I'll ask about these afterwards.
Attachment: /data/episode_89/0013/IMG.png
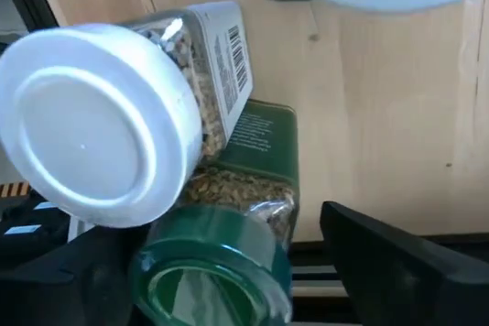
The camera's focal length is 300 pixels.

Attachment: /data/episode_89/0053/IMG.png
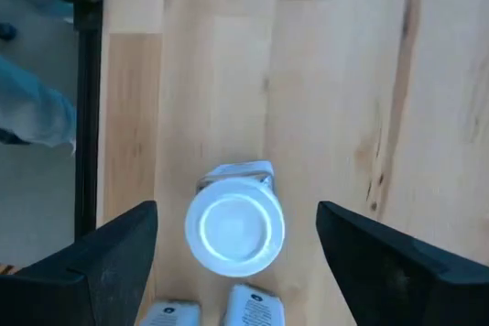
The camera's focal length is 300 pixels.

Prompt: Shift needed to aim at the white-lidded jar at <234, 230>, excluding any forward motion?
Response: left by 0.0 centimetres and down by 1.7 centimetres

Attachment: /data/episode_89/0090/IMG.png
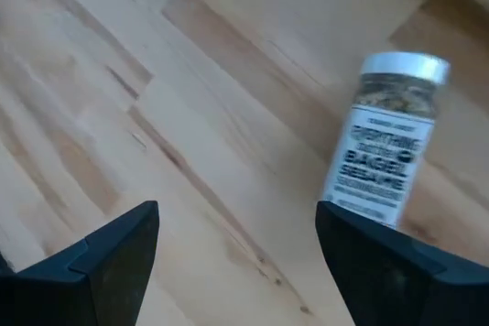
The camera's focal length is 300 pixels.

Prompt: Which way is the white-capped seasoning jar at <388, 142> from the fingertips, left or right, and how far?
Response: right by 8.9 centimetres

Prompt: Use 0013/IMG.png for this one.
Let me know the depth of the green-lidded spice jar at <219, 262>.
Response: 7.0 centimetres

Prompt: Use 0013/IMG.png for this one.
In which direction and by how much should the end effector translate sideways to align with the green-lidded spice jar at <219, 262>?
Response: left by 0.8 centimetres

